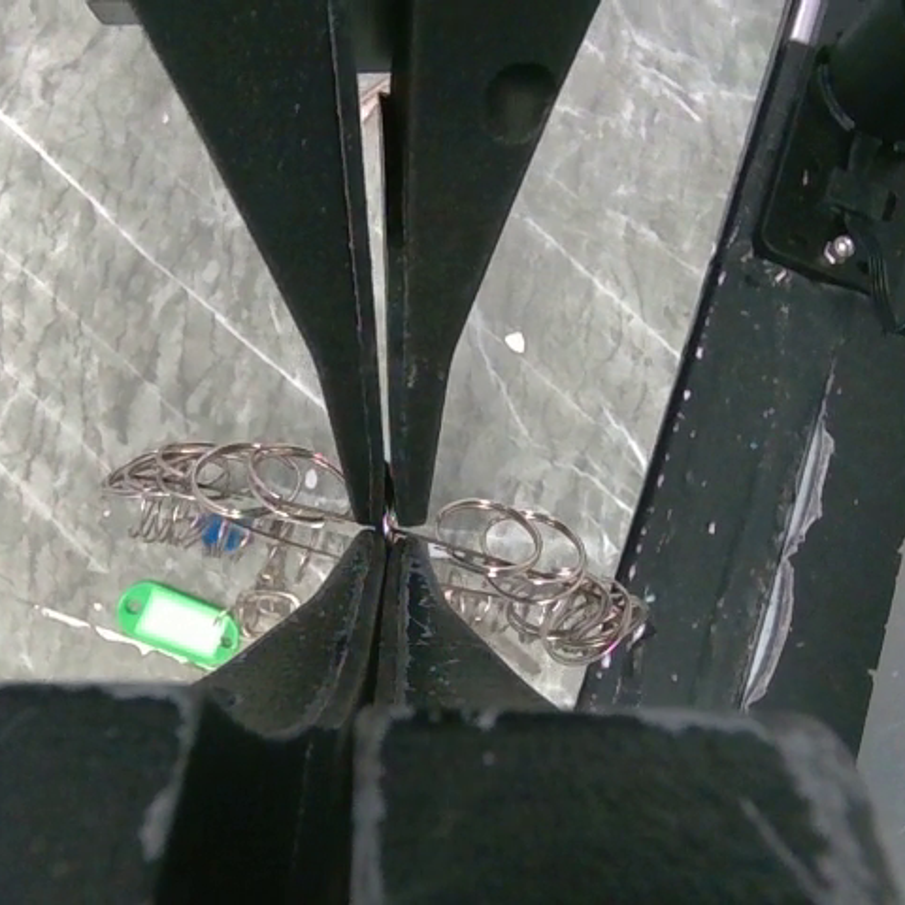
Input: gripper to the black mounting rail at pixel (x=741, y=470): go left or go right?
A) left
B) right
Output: B)
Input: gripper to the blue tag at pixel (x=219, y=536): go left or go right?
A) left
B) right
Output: A)
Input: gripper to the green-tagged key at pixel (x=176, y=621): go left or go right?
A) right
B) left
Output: B)
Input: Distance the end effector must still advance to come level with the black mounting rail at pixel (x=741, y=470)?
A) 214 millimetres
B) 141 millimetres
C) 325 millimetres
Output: B)
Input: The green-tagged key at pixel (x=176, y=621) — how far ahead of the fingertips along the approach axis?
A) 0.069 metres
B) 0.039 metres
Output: A)
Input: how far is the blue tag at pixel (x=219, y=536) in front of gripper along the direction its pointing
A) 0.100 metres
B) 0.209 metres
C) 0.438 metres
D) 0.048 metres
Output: A)
